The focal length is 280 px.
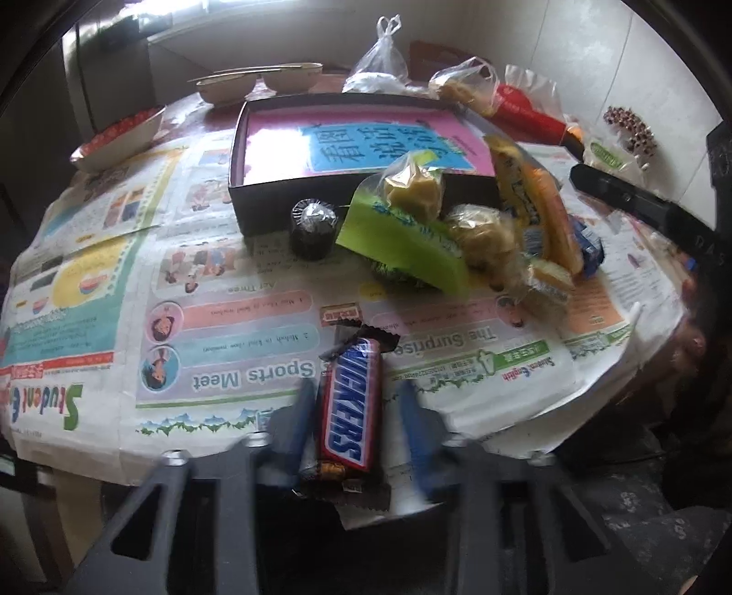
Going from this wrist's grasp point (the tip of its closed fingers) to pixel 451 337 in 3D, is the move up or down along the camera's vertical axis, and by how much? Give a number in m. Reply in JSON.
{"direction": "up", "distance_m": 0.021}

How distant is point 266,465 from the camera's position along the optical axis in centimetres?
6.7

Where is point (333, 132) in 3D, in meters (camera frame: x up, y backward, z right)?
(0.198, -0.264, -0.030)

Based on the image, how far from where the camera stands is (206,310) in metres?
0.145

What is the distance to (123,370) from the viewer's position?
0.386 ft

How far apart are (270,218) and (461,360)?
5.79 inches

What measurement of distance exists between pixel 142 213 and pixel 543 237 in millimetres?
334

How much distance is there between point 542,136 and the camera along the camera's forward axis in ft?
1.368

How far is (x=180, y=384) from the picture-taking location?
120 mm

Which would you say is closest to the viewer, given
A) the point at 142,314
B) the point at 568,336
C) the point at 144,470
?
the point at 144,470

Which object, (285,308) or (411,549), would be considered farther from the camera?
(285,308)

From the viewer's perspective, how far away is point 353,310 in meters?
0.155

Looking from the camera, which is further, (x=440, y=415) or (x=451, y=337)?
(x=451, y=337)

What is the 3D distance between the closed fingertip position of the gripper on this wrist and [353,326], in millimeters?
29

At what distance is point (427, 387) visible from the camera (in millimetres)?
134

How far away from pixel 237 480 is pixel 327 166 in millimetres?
235

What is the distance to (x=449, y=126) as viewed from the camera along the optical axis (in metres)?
0.312

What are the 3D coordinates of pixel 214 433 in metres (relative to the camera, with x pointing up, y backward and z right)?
(-0.055, -0.110, -0.068)

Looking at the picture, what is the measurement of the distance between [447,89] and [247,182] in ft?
1.486

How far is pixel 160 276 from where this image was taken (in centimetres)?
15.3

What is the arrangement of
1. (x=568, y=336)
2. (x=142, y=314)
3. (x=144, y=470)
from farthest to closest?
(x=568, y=336), (x=142, y=314), (x=144, y=470)

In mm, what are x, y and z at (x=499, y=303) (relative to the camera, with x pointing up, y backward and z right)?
(7, -170, 91)

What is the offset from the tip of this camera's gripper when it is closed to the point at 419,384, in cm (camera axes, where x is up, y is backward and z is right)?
(0.0, -0.5, 3.0)

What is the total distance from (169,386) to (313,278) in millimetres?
103

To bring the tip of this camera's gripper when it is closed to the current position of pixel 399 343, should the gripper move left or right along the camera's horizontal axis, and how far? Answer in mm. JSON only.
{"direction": "right", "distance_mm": 20}

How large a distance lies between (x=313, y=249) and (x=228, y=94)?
1.399ft

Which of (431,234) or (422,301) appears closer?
(431,234)
